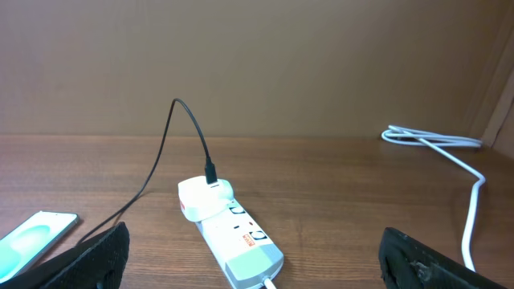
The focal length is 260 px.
- Fingertips to the phone located at (33, 238): how far?
- Approximately 377 millimetres
